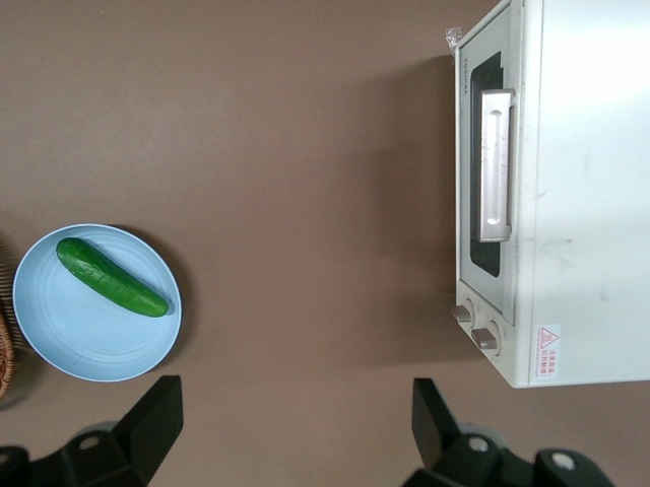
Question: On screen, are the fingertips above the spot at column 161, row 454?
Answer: yes

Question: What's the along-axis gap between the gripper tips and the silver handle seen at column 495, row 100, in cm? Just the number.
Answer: 20.1

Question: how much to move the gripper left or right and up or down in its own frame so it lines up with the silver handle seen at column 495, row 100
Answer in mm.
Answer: right 151, then up 152

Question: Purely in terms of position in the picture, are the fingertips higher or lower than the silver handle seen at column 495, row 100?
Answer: lower

